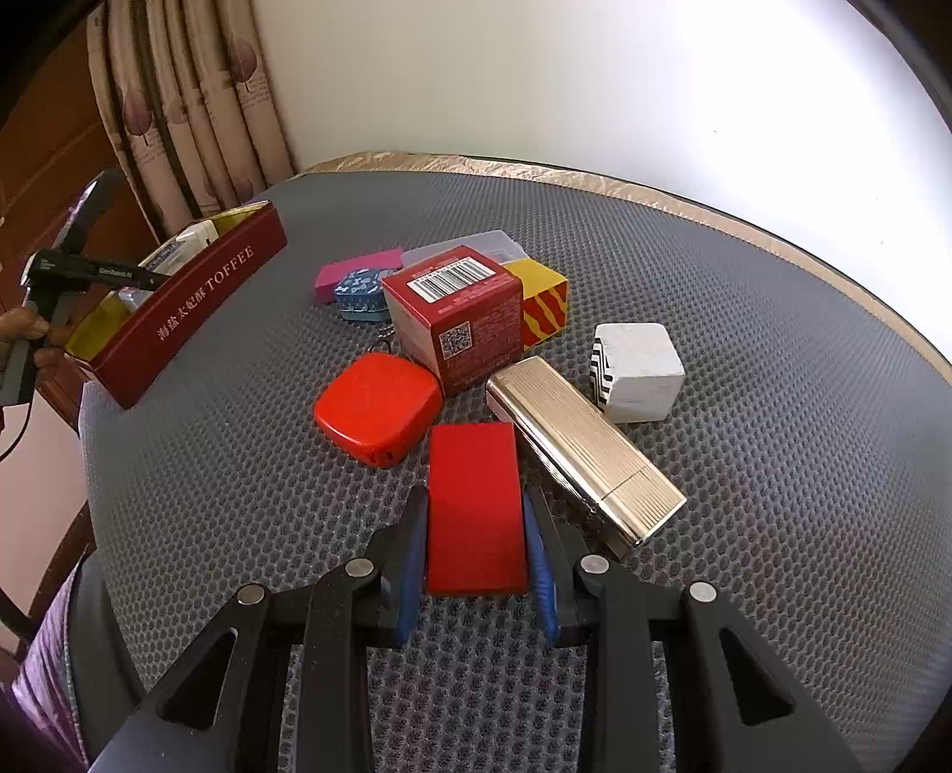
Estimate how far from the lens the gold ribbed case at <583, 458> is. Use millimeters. The camera is 124 millimeters from the gold ribbed case at <583, 458>.
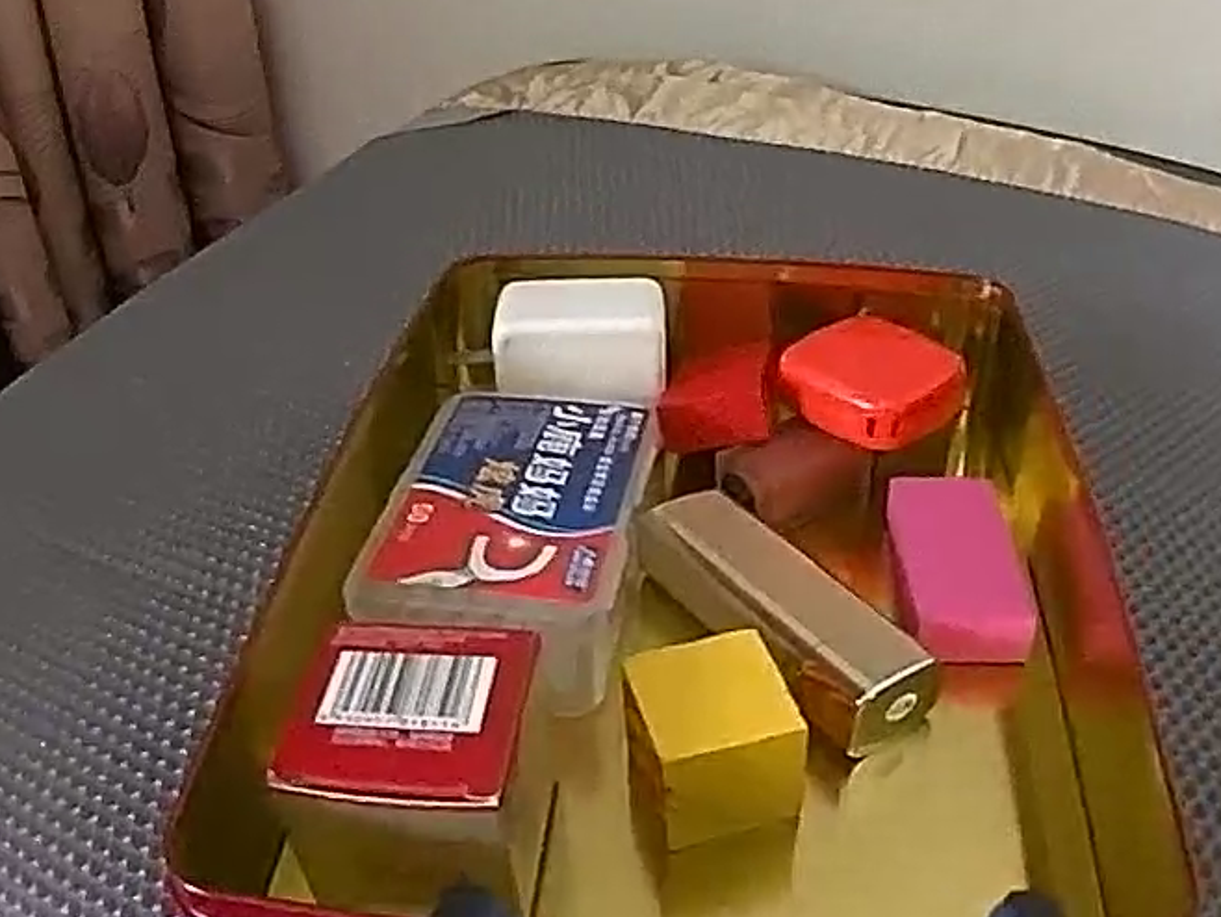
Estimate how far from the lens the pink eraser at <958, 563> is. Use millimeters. The camera is 294 millimeters from the pink eraser at <958, 563>.
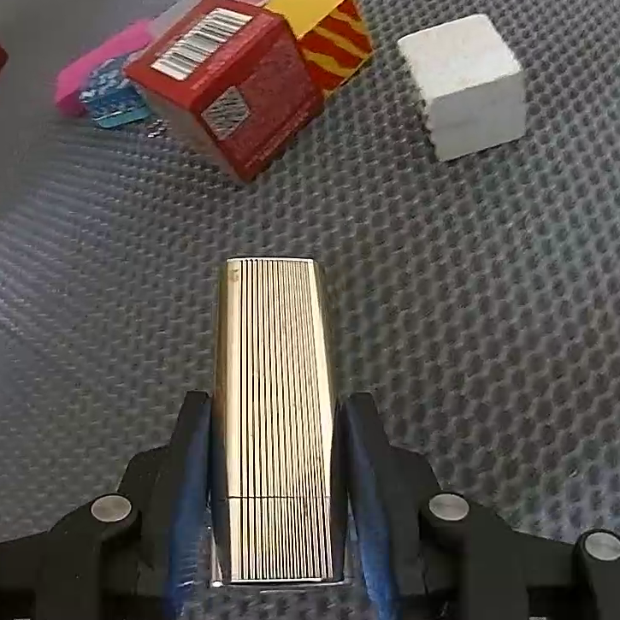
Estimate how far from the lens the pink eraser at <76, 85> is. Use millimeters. The camera is 246 millimeters from the pink eraser at <76, 85>.
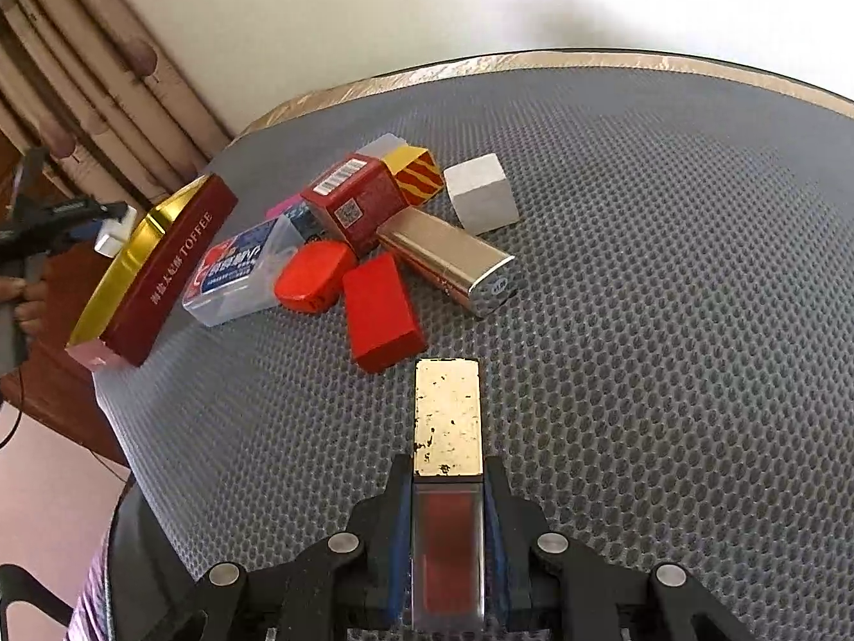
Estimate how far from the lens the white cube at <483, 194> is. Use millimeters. The camera is 201 millimeters from the white cube at <483, 194>.
